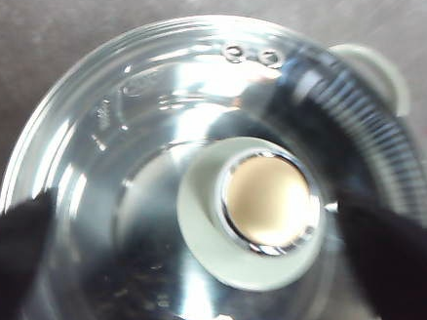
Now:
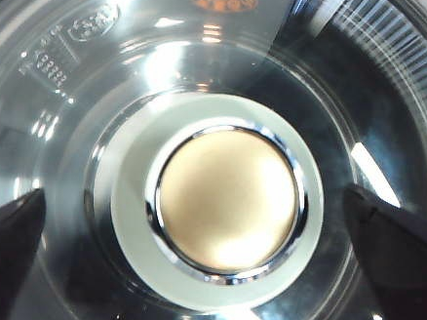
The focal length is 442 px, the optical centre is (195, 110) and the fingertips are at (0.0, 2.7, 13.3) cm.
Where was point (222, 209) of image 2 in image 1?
[266, 204]
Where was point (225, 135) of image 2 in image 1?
[266, 158]
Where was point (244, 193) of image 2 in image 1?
[279, 195]
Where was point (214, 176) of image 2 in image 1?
[260, 183]
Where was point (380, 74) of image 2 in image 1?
[348, 139]
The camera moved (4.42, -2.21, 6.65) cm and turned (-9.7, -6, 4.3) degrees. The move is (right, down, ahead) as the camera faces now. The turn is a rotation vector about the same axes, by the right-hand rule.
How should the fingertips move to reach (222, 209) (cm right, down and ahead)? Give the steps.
Same point in image 1: (266, 204)
Lens distortion: small
Corrected for the turn = (266, 204) rotated by (9.7, 6, -4.3) degrees = (317, 122)
Shift in x = 317 − 222 = 95 px
Pixels from centre = 317 − 195 = 122 px
Depth = (focal length × move right − pixels from centre × move ahead) / shift = (442 × 4.42 − 122 × 6.65) / 95 = (1953.64 − 811.3) / 95 = 1142.34 / 95 = 12.0 cm
Right of the camera = (x − centre x) × depth / focal length = (222 − 195) × 12.0 / 442 = 0.7 cm
Down from the camera = (y − centre y) × depth / focal length = (209 − 110) × 12.0 / 442 = 2.7 cm
From the fingertips = (right, down, depth) − fingertips = (0.7, 2.7, 12.0) − (0.0, 2.7, 13.3) = (0.7, 0.0, -1.3) cm
Would the fingertips close on that exact spot? yes
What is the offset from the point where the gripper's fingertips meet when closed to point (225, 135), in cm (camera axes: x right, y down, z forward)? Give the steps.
Same point in image 1: (266, 158)
Lens distortion: small
Corrected for the turn = (266, 158) rotated by (9.7, 6, -4.3) degrees = (315, 76)
Shift in x = 315 − 225 = 90 px
Pixels from centre = 315 − 195 = 120 px
Depth = (focal length × move right − pixels from centre × move ahead) / shift = (442 × 4.42 − 120 × 6.65) / 90 = (1953.64 − 798) / 90 = 1155.64 / 90 = 12.8 cm
Right of the camera = (x − centre x) × depth / focal length = (225 − 195) × 12.8 / 442 = 0.9 cm
Down from the camera = (y − centre y) × depth / focal length = (135 − 110) × 12.8 / 442 = 0.7 cm
From the fingertips = (right, down, depth) − fingertips = (0.9, 0.7, 12.8) − (0.0, 2.7, 13.3) = (0.9, -2.0, -0.5) cm
Would the fingertips close on that exact spot? no
